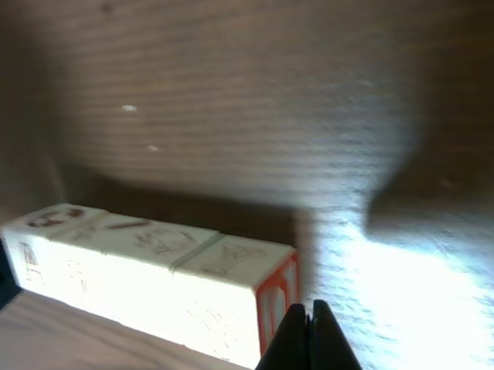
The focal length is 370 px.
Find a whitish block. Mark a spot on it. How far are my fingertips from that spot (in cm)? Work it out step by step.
Where the fingertips would meet: at (300, 333), depth ≈ 9.5 cm
Whitish block: at (234, 293), depth ≈ 10.6 cm
Ahead = object depth − fingertip depth = 10.6 − 9.5 = 1.1 cm
Right of the fingertips ≈ -1.9 cm
Down from the fingertips ≈ -0.7 cm
Distance = √(ahead² + right² + down²) = √(1.1² + (-1.9)² + (-0.7)²) = 2.3 cm
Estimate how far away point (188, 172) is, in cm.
13.7
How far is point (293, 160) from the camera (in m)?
0.12
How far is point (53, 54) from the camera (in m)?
0.15
